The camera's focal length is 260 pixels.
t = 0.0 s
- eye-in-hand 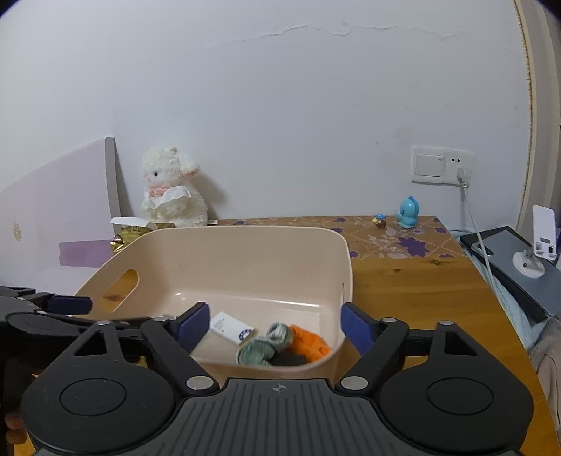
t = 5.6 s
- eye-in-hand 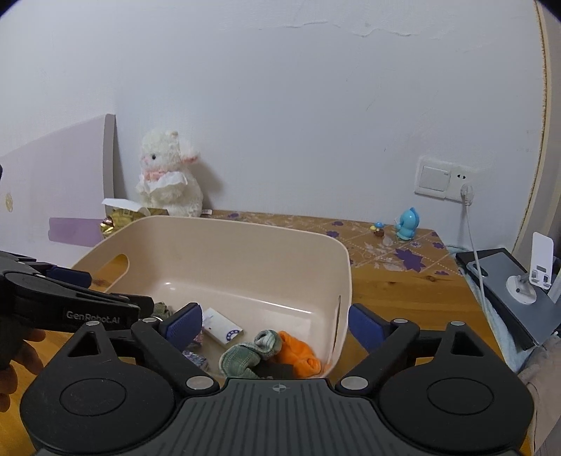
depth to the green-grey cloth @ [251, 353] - 228 millimetres
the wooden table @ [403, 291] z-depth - 392 millimetres
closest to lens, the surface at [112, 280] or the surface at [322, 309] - The surface at [322, 309]
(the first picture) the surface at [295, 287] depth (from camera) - 362 millimetres
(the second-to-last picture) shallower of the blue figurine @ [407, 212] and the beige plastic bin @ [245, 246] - The beige plastic bin
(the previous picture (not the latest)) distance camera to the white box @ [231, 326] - 325 millimetres
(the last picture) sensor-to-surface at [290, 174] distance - 587 millimetres
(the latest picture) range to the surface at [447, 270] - 435 millimetres
